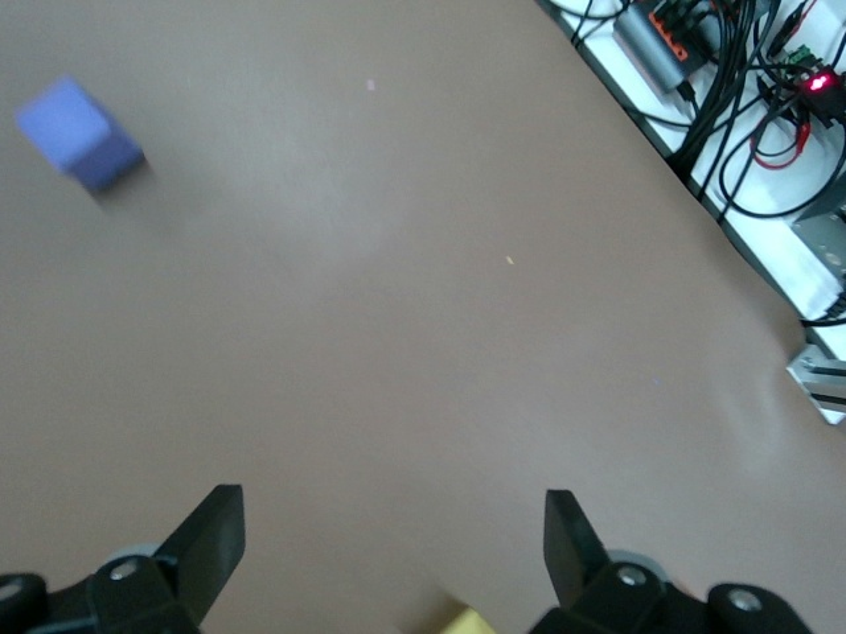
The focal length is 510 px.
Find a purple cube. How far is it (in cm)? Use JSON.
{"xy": [66, 124], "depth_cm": 44.2}
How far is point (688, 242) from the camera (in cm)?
54.0
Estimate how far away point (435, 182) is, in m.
0.523
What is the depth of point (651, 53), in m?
0.524
